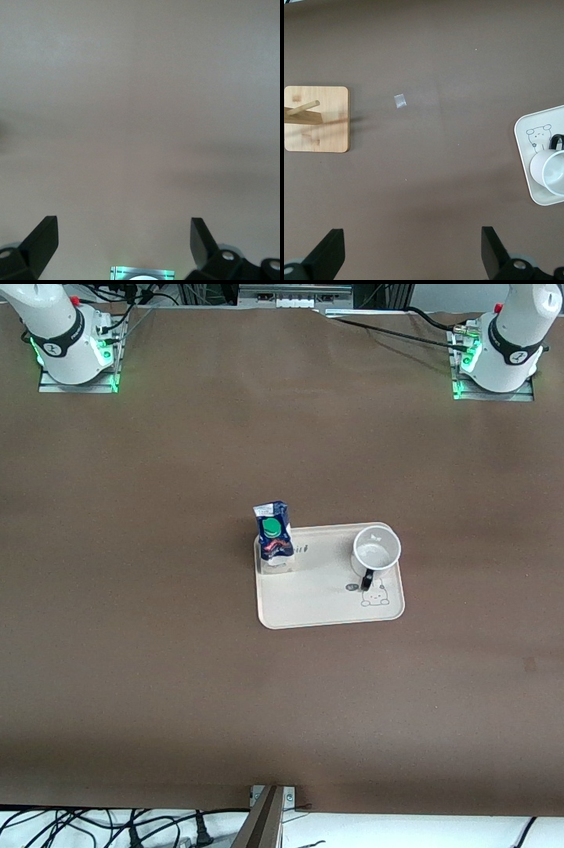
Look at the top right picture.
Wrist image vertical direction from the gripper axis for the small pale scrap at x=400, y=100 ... up
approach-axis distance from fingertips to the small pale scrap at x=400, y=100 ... 41.0 cm
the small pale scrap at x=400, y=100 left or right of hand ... left
